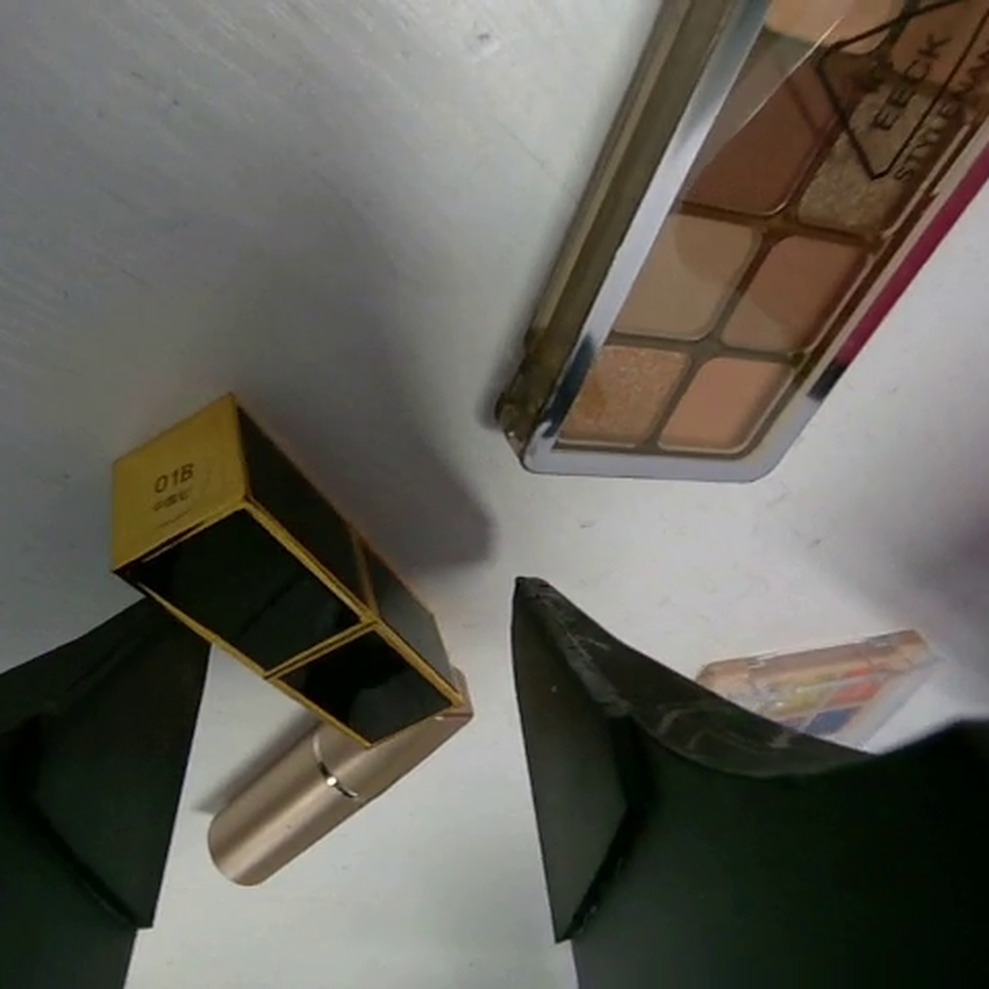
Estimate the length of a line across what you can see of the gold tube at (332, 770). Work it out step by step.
Real size ~ 2.1 cm
Endpoints: (305, 733), (359, 806)
Size in the image = sqrt((359 - 305)**2 + (806 - 733)**2) = 91 px
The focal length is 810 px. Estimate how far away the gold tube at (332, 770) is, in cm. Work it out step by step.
Distance from the camera = focal length * real size / size in the image = 810 * 2.1 / 91 = 18.7 cm
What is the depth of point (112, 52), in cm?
8.5
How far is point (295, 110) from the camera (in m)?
0.094
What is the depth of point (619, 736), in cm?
7.8
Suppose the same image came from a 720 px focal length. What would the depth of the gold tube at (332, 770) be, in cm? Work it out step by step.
Distance from the camera = focal length * real size / size in the image = 720 * 2.1 / 91 = 16.6 cm
